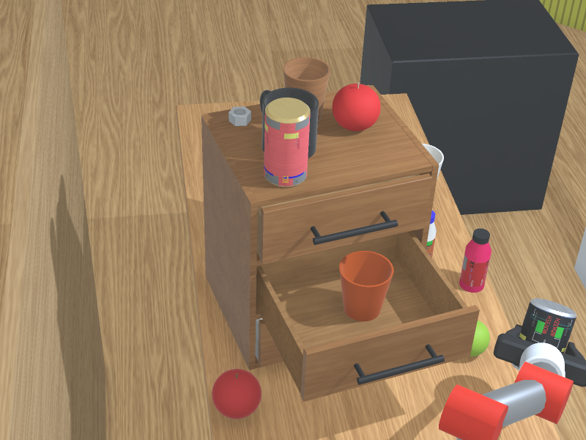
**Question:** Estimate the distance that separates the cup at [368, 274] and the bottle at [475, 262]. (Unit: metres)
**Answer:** 0.28 metres or so.

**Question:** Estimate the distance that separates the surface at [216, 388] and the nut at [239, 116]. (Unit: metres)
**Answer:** 0.44 metres or so.

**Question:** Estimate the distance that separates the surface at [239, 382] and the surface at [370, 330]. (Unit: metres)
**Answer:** 0.22 metres or so.

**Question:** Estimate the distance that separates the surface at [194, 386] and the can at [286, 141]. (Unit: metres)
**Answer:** 1.52 metres or so.

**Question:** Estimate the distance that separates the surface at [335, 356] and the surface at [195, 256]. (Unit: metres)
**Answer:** 0.55 metres or so.

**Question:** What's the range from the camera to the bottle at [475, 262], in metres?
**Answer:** The camera is 1.83 metres from the bottle at [475, 262].

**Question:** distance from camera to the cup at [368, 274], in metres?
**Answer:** Roughly 1.64 metres.

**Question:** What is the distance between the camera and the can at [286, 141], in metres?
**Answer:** That's 1.46 metres.

